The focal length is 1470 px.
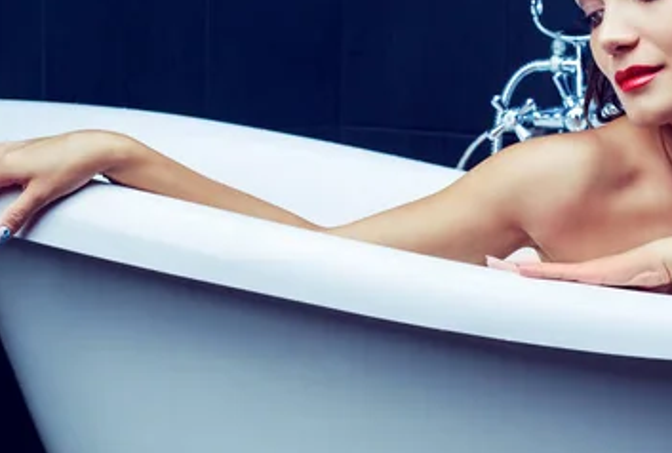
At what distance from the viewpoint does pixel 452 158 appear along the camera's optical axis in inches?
119

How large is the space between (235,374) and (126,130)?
868mm

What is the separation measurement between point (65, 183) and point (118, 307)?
127 mm

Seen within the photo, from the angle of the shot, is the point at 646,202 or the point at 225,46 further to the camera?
the point at 225,46

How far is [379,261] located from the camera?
3.70 feet

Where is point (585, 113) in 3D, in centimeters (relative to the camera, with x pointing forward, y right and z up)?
(154, 26, 12)

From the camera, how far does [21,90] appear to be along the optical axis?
94.5 inches

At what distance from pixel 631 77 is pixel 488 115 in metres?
1.71

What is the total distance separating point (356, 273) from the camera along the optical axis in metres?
1.14

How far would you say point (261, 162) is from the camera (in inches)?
82.4

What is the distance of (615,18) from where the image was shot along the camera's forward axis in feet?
4.14

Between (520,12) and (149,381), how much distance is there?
1.71 meters

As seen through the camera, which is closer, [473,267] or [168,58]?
[473,267]

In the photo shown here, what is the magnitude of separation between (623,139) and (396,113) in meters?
1.74

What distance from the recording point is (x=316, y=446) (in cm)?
127

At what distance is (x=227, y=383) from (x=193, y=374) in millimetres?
39

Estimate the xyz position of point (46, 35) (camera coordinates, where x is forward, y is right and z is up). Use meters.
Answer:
(2.44, -0.48, 0.32)

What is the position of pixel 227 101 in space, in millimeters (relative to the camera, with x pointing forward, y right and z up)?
(2885, -212, 244)

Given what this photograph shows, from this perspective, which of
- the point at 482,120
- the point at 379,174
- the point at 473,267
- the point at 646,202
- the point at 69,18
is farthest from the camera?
the point at 482,120

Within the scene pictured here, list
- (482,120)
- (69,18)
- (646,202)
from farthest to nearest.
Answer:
(482,120)
(69,18)
(646,202)

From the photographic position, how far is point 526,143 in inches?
55.6

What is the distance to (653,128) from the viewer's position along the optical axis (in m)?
1.41

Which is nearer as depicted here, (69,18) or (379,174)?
(379,174)
